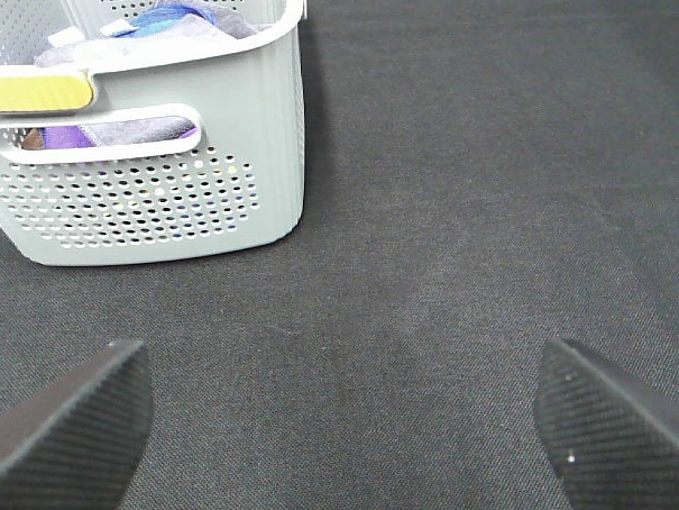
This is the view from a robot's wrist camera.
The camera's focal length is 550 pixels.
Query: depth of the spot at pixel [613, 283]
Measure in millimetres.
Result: 409
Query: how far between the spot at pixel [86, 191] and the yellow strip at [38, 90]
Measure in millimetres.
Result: 84
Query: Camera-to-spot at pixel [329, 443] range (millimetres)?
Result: 347
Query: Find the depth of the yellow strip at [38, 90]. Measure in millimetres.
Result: 283
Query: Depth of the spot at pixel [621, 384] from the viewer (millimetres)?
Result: 95
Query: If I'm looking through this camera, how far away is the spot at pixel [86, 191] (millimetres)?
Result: 355
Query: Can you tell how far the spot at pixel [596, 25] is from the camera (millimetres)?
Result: 623
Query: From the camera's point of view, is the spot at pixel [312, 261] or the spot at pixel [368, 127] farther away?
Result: spot at pixel [368, 127]
